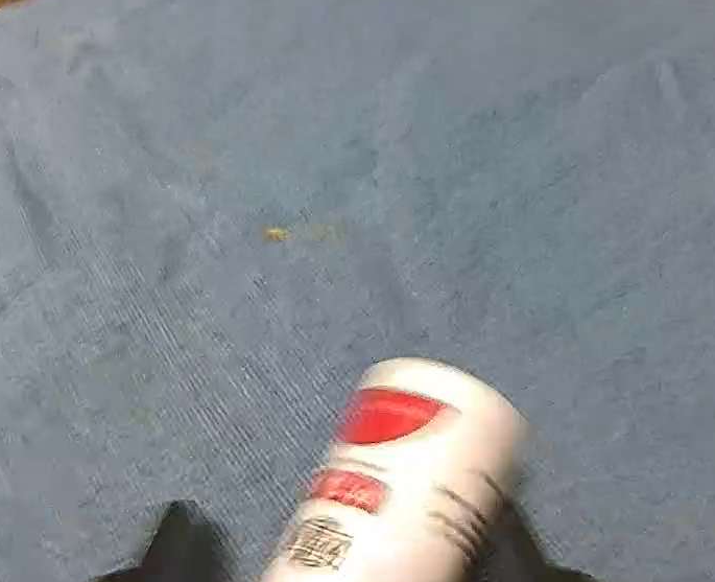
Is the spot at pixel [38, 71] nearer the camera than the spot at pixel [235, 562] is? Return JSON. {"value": false}
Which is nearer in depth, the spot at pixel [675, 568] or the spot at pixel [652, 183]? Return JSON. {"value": "spot at pixel [675, 568]"}
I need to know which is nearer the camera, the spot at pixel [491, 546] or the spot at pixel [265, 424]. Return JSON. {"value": "spot at pixel [491, 546]"}
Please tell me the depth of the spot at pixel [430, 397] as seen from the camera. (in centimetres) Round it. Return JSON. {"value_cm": 10}
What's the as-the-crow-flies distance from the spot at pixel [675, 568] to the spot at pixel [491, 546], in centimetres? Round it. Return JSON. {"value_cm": 5}
